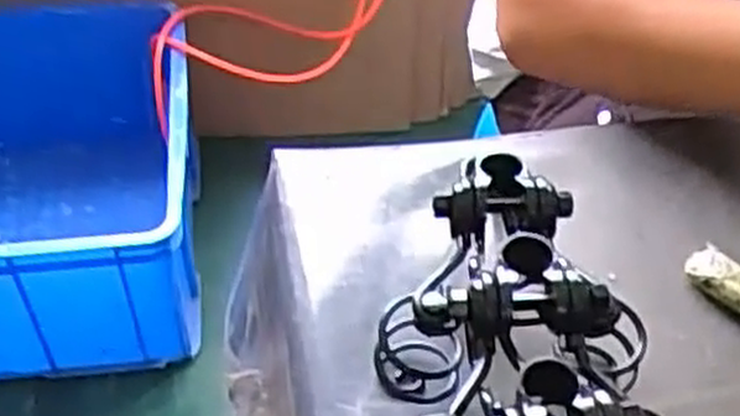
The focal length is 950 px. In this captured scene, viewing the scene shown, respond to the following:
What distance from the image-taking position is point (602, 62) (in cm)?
62.6

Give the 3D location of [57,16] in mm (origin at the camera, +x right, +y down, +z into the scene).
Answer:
(-491, -300, 1479)

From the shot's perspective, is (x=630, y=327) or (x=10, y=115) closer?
(x=630, y=327)

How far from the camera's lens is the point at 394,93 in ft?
5.118

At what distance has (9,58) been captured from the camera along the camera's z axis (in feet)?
5.040

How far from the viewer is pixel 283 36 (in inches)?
59.53

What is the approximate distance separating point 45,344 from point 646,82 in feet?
3.155

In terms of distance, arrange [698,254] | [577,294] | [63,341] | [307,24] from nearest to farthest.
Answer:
[577,294] → [698,254] → [63,341] → [307,24]

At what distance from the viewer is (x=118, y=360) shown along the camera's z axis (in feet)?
4.400

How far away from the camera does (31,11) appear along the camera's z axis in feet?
4.835

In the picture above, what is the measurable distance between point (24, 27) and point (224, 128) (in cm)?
36.2

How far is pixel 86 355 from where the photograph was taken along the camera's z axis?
1.324m

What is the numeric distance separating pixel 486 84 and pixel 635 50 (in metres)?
0.397

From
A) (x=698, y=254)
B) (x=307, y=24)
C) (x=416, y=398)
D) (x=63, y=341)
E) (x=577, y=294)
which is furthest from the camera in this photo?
(x=307, y=24)

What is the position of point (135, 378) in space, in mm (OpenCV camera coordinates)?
(-348, 252, 1406)

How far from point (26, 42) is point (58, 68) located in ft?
0.207

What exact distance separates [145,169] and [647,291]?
3.927 ft

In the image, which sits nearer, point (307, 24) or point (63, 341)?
point (63, 341)

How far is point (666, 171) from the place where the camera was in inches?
23.22

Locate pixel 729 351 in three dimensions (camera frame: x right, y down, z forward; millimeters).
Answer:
(197, 78, 522)

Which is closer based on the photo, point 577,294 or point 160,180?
point 577,294

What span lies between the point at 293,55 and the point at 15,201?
525 mm

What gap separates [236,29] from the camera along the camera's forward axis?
4.926 feet
